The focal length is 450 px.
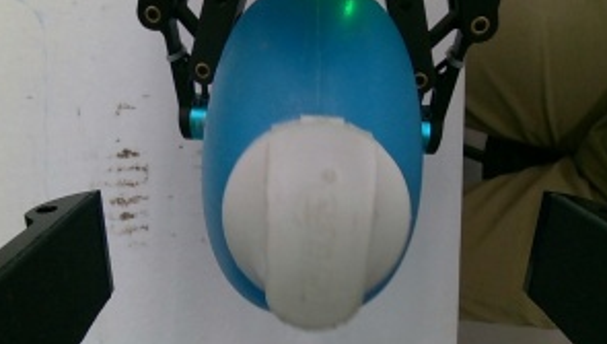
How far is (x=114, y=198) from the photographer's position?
318 mm

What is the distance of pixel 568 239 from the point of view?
0.089 m

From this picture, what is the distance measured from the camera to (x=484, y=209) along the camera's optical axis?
464mm

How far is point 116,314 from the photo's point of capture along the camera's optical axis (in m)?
0.317

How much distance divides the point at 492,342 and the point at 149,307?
870mm

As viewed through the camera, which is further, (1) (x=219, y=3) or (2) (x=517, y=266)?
(2) (x=517, y=266)

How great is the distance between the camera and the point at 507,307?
0.443 metres

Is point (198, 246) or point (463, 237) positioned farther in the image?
point (463, 237)

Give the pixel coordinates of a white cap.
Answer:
(317, 221)

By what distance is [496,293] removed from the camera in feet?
1.446

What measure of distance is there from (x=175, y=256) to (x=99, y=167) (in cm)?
8.5

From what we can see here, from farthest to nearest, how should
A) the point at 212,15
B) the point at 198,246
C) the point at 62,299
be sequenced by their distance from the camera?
the point at 198,246, the point at 212,15, the point at 62,299

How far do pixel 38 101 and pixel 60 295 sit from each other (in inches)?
11.59

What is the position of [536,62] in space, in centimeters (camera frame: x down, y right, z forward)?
(-10.4, 22.2, 44.6)

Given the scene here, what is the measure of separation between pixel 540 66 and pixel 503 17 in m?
0.060

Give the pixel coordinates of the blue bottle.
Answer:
[309,95]

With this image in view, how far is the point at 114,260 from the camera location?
0.318m

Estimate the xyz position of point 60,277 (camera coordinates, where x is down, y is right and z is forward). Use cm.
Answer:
(1.9, -4.4, 7.7)

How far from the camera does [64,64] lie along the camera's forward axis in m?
0.319
